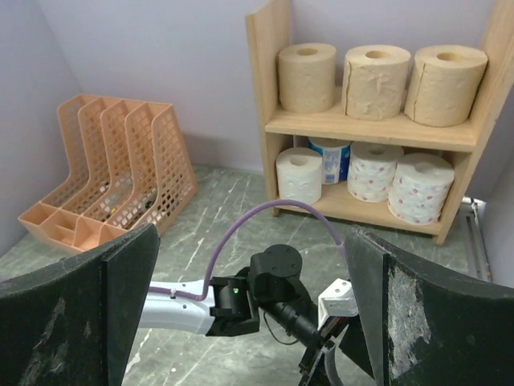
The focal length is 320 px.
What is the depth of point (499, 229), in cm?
68.1
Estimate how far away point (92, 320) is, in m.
0.088
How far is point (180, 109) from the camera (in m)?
0.939
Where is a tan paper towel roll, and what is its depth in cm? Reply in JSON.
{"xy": [446, 71], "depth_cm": 50.9}
